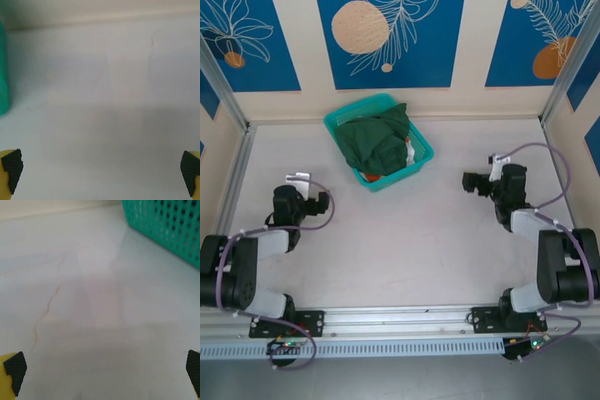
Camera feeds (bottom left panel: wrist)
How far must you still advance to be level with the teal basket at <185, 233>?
159 millimetres
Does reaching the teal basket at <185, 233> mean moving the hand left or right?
right
